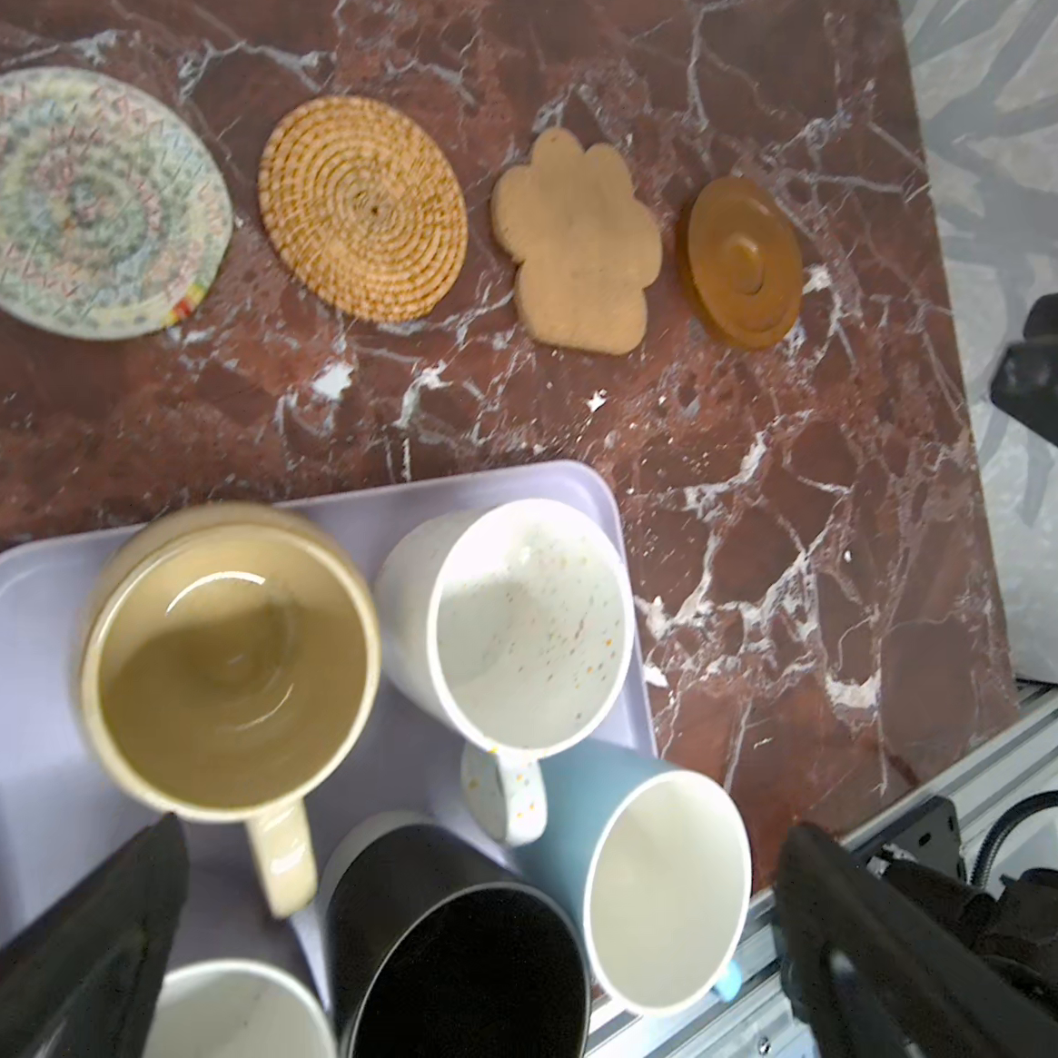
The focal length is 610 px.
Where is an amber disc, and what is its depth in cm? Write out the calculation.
Pixel: (739, 253)
Endpoints: (708, 184), (776, 341)
Size in pixels = √((776 - 708)² + (341 - 184)²) = 171 px
Actual size ≈ 10.9 cm
Distance from the camera = focal length · actual size / size in pixels = 610 · 10.9 / 171 = 38.9 cm
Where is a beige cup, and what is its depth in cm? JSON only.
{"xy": [231, 643], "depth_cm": 26.0}
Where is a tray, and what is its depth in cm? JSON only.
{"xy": [49, 814], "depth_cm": 23.9}
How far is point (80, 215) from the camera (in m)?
0.253
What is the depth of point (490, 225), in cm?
34.6
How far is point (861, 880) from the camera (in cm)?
7.8
